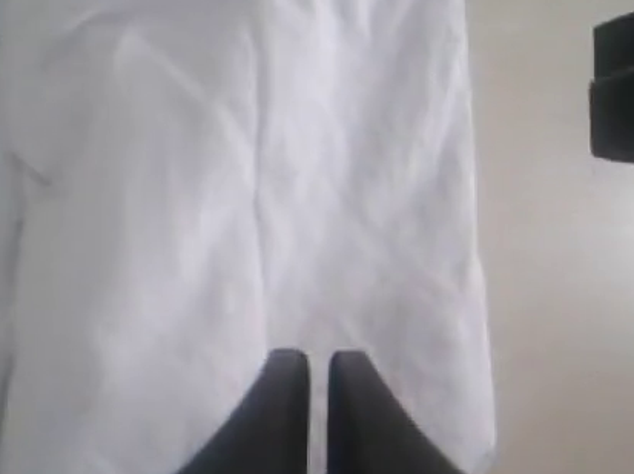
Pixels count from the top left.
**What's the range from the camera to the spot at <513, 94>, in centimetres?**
Estimated at 38.2cm.

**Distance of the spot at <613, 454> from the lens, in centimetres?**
37.5cm or so.

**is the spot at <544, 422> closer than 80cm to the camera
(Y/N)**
Y

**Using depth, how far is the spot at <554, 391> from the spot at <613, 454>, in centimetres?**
They're about 4.8cm apart.

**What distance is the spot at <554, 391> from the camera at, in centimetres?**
About 36.4cm.

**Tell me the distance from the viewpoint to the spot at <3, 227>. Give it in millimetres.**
It's about 255mm away.

